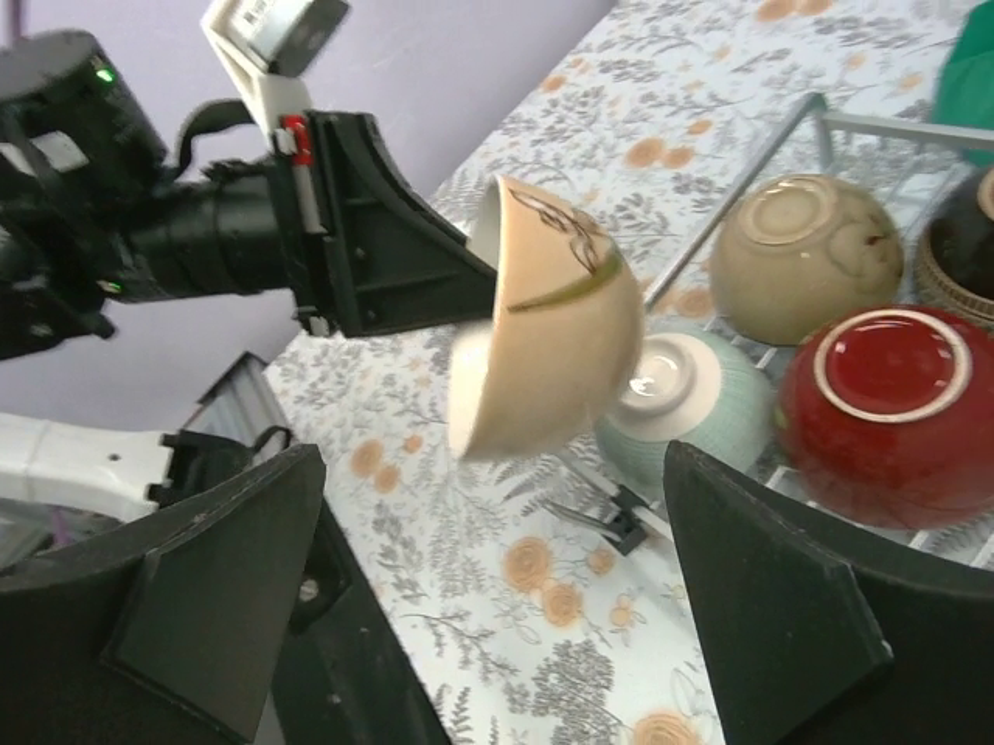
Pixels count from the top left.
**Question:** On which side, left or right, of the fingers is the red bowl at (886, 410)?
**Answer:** Right

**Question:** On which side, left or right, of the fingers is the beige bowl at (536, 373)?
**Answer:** Right

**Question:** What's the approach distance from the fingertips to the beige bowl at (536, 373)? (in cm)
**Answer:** Around 5.0 centimetres

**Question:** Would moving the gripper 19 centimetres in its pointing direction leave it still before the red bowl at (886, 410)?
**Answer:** No

